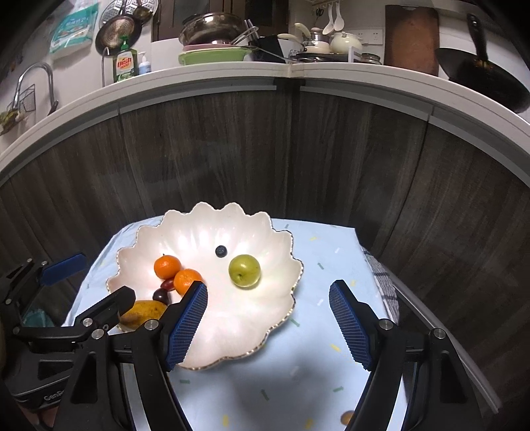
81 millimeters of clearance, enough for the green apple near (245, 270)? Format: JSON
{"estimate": true}

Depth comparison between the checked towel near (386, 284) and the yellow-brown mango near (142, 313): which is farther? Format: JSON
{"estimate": "checked towel"}

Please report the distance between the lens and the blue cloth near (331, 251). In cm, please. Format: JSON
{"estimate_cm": 36.4}

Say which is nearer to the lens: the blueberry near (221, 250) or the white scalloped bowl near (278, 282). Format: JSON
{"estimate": "white scalloped bowl"}

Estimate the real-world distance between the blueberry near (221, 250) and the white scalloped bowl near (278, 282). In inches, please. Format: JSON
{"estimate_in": 4.7}

